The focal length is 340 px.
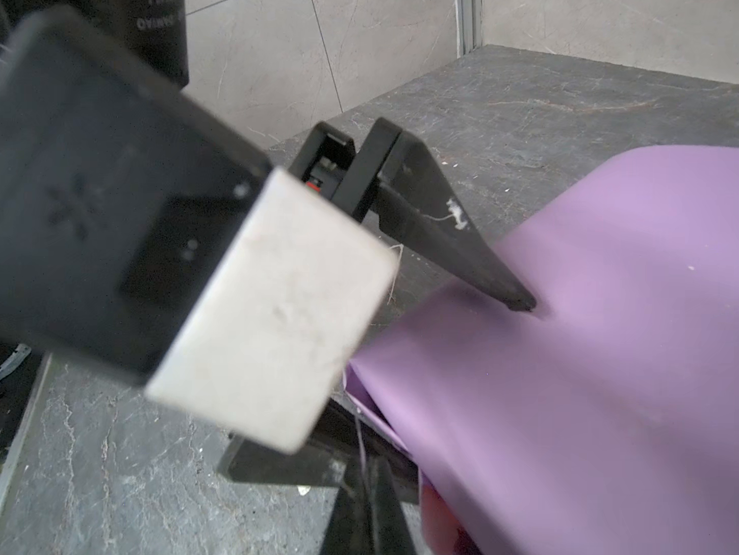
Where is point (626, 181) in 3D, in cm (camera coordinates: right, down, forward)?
(13.3, -4.7, 17.7)

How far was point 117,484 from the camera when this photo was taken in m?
0.227

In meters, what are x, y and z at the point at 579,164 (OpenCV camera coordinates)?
(0.197, -0.100, 0.322)

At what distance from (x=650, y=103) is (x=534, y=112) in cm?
11.0

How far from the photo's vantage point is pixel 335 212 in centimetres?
4.7

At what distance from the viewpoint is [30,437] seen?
27.3 cm

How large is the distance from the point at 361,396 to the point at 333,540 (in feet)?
0.263

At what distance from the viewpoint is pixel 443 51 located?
0.675 meters

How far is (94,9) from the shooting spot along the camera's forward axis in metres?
0.102

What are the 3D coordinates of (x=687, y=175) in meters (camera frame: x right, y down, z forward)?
(0.152, -0.046, 0.164)

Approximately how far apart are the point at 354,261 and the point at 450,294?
0.120 metres

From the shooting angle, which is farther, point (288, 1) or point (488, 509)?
point (288, 1)

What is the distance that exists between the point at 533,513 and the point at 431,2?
0.747 metres

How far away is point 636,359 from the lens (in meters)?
0.118

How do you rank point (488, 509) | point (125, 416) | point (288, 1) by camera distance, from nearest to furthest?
point (488, 509) < point (125, 416) < point (288, 1)

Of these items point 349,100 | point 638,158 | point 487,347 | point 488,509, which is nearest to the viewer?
point 488,509

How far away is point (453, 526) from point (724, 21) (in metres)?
0.530

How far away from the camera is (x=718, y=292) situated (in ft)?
0.412

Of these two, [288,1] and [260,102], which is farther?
[260,102]

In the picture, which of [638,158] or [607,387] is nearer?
[607,387]

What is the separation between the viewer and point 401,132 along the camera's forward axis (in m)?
0.117

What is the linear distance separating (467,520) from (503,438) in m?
0.025

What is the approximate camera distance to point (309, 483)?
0.383 feet
